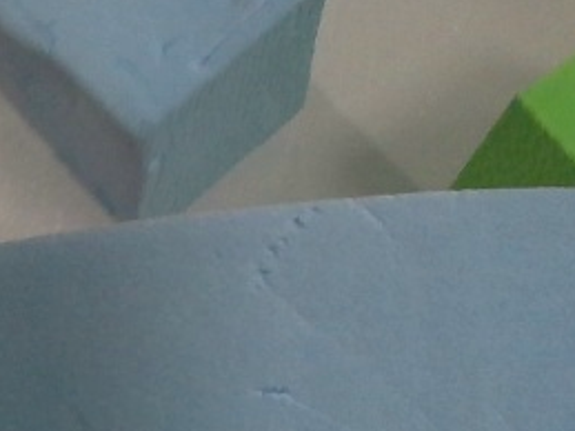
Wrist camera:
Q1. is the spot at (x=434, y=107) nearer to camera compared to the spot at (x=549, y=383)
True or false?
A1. false

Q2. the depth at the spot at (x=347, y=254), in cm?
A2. 6.7

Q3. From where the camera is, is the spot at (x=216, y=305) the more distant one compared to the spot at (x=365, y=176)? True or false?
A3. false

